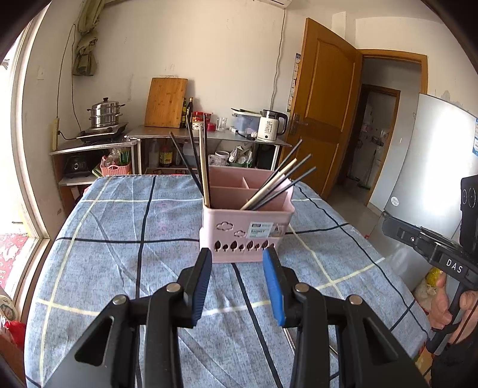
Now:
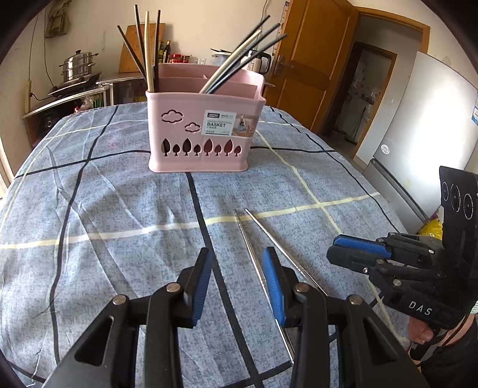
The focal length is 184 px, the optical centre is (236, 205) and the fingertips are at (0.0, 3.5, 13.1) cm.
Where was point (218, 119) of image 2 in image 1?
[259, 227]
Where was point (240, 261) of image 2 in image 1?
[276, 331]
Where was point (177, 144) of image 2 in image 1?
[226, 244]
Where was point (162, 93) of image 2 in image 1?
[218, 210]
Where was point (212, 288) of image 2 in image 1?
[259, 349]
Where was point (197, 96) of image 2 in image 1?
[245, 213]
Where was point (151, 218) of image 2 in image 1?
[212, 303]
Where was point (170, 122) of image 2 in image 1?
[222, 230]
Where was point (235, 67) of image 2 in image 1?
[277, 193]
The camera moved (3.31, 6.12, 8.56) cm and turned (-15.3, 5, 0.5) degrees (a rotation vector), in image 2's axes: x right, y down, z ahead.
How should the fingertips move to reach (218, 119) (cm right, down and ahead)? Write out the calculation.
Same point in image 1: (259, 227)
Lens distortion: too large to triangulate
Estimated depth ≈ 20.4 cm
Right of the camera ≈ -2.1 cm
Down from the camera ≈ -10.3 cm
From the fingertips = (right, down, depth) - fingertips = (-2.1, -10.3, 20.4) - (0.0, 3.5, 13.1) = (-2.1, -13.8, 7.3) cm
Is that point where the fingertips would close? no
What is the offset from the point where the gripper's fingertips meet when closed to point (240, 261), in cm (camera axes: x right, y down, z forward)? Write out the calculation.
Same point in image 1: (276, 331)
Lens distortion: too large to triangulate
Estimated depth ≈ 16.5 cm
Right of the camera ≈ 0.4 cm
Down from the camera ≈ 5.2 cm
From the fingertips = (right, down, depth) - fingertips = (0.4, 5.2, 16.5) - (0.0, 3.5, 13.1) = (0.4, 1.7, 3.4) cm
Is that point where the fingertips would close? no
